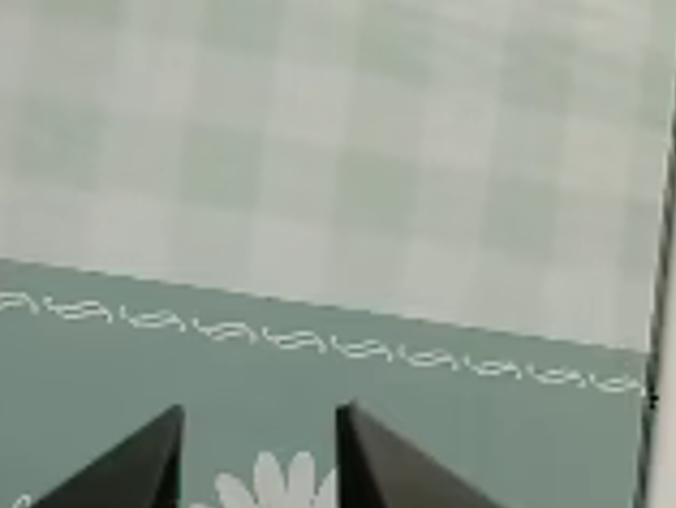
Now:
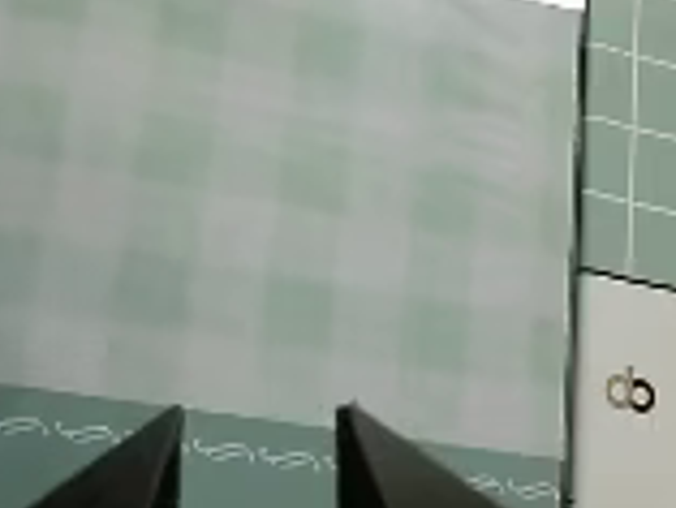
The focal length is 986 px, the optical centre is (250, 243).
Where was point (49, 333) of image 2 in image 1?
[109, 213]
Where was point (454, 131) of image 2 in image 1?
out of view
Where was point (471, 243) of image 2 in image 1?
[564, 118]
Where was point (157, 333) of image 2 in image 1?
[223, 214]
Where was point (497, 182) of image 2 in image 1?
[596, 51]
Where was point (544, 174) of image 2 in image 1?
[650, 41]
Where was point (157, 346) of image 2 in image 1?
[223, 228]
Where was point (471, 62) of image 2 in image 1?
out of view
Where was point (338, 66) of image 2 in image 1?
out of view
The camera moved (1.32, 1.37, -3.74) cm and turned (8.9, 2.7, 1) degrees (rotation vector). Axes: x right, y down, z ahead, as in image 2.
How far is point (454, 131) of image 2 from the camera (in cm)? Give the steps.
Match in image 1: out of view, so can't triangulate
Depth ≈ 59.1 cm
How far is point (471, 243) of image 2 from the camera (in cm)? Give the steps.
Match in image 1: (564, 118)
Lens distortion: small
Corrected for the turn = (564, 118) rotated by (-8.9, -2.7, -1) degrees = (510, 268)
Disparity in x = 510 - 471 = 39 px
Pixels from centre = 510 - 250 = 260 px
Depth = (focal length * move right - pixels from centre * move ahead) / disparity = (986 * 1.32 - 260 * (-3.74)) / 39 = (1301.52 - (-972.4)) / 39 = 2273.92 / 39 = 58.3 cm
